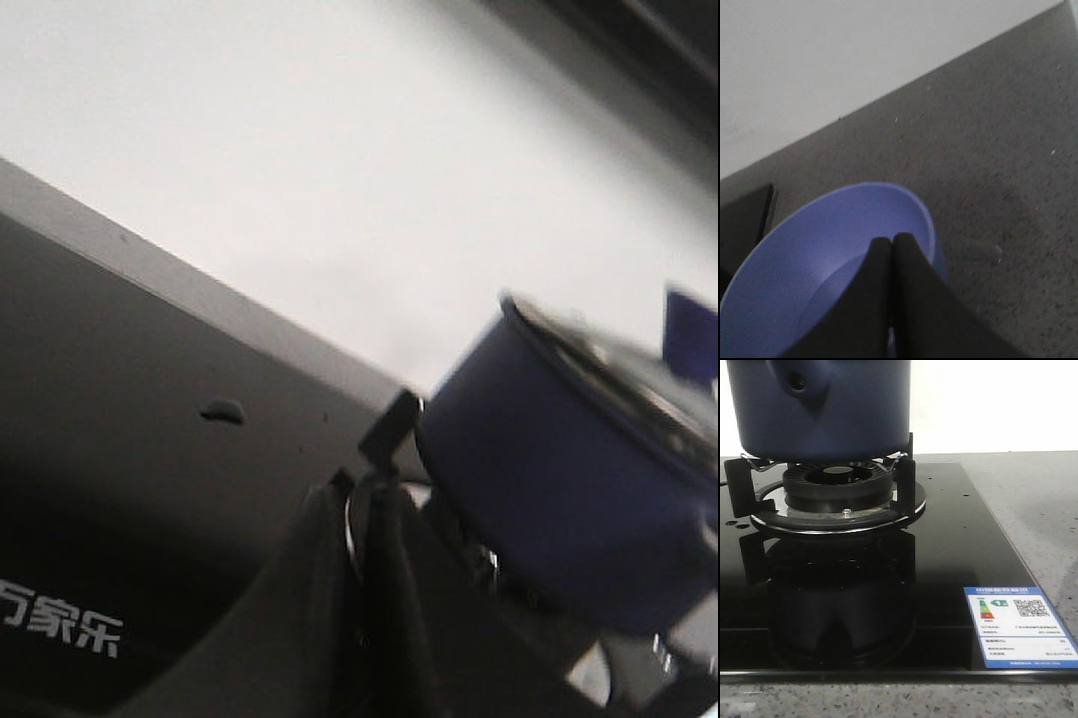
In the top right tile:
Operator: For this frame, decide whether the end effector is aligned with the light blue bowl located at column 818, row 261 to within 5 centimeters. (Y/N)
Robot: N
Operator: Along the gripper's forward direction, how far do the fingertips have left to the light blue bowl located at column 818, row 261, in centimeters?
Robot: The light blue bowl located at column 818, row 261 lies ahead of the gripper tips, along the gripper axis, by 16.0 centimeters.
